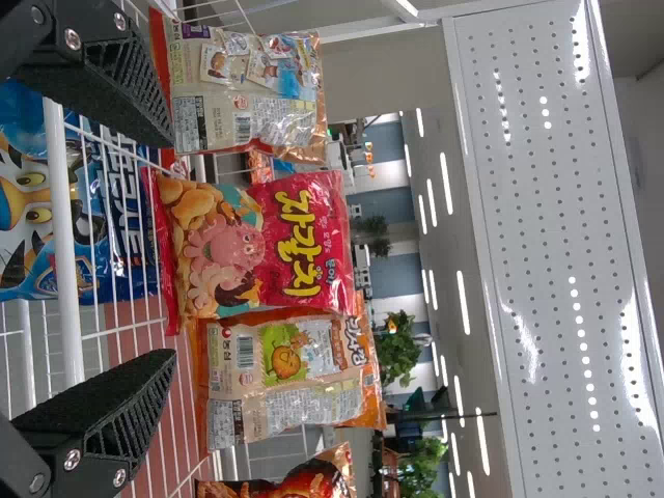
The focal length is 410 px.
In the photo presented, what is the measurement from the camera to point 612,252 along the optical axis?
0.47 metres

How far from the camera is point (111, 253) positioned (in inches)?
17.45

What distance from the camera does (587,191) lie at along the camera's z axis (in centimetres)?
47.7

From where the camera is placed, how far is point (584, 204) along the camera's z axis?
1.560ft

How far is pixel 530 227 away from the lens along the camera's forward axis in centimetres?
48.0

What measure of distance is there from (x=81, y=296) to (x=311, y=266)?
25.4cm

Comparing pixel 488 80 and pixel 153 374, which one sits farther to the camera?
pixel 488 80

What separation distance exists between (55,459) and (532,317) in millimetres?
484

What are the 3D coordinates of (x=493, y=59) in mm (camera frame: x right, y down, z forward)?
(194, -233, 503)

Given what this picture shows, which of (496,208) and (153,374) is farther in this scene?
(496,208)

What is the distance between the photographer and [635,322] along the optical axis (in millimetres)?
461

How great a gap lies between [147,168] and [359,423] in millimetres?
383

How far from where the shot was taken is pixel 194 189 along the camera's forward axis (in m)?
0.42

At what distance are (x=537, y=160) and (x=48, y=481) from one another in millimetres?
524

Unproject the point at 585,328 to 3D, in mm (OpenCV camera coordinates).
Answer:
(286, 94, 466)

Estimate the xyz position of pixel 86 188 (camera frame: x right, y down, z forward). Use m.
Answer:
(-0.266, -0.062, 0.431)

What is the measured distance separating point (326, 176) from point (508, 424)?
0.36 metres

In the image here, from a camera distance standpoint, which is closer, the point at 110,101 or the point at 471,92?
the point at 110,101

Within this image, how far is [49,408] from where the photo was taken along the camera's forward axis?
10.0cm

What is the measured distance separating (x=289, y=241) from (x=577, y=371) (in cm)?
35.9

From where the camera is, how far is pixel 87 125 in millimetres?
431
